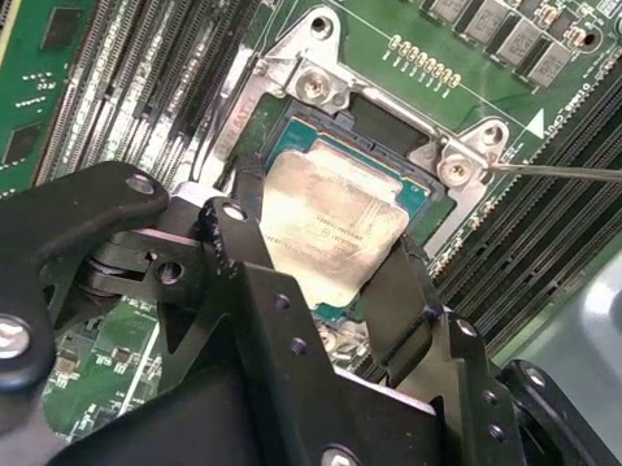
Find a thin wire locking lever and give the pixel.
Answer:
[603, 175]

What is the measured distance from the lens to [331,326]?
6.66 inches

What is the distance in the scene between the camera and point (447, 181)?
0.475 feet

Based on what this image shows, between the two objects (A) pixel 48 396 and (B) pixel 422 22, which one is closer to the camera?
(B) pixel 422 22

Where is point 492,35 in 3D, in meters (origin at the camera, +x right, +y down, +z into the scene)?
(0.045, -0.049, 0.131)

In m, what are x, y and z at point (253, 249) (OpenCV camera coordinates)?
(-0.011, 0.003, 0.101)

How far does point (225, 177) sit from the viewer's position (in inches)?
5.73

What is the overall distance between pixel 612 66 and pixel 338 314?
10.2 cm

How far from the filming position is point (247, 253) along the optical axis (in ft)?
0.324

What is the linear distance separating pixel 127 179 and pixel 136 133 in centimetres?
4.0

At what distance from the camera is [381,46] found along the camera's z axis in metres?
0.133

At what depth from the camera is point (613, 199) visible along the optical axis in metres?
0.157

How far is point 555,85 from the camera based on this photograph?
0.462 feet

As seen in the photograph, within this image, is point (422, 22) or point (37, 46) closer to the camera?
point (37, 46)

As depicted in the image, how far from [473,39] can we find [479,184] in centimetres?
4.1

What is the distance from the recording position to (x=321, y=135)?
0.138m

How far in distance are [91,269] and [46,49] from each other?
0.051 metres

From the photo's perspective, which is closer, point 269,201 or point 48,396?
point 269,201

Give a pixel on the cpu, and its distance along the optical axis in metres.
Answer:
[330,218], 0.142 metres
